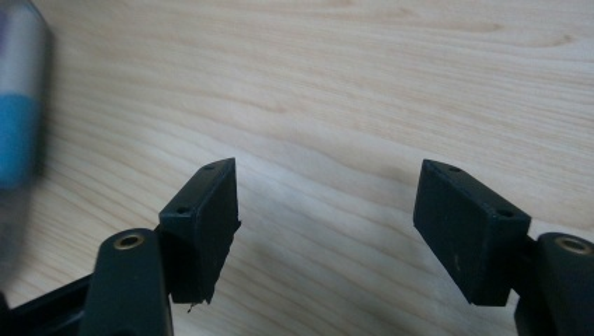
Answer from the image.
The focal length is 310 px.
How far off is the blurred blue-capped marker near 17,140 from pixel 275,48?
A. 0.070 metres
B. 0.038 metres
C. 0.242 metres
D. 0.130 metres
D.
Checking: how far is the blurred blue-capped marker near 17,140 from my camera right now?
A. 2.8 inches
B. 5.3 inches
B.
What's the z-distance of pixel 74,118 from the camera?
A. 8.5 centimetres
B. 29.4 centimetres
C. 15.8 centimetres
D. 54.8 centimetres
C.
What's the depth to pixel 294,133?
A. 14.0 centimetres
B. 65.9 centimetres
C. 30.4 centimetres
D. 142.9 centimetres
A.
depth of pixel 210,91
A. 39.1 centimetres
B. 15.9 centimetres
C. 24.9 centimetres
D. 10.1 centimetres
B.
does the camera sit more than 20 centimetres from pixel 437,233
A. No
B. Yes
A.
